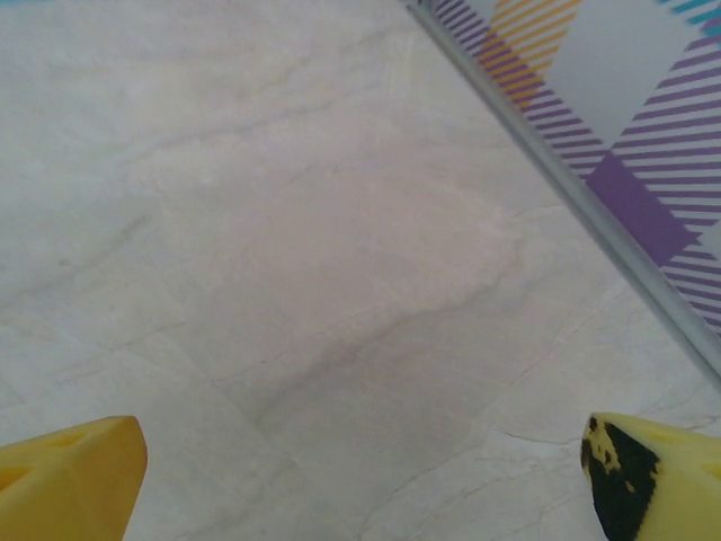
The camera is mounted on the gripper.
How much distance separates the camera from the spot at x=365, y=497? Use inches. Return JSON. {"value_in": 6.9}
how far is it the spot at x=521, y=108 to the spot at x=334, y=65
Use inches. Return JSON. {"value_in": 7.1}
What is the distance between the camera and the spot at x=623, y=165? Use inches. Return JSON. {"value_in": 12.7}
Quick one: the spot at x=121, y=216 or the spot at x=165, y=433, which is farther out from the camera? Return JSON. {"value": "spot at x=121, y=216"}
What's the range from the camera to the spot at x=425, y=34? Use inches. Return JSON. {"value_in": 14.4}
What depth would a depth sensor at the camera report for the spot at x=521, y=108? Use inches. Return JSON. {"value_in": 15.8}
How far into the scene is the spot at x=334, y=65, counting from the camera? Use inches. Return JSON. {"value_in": 13.0}
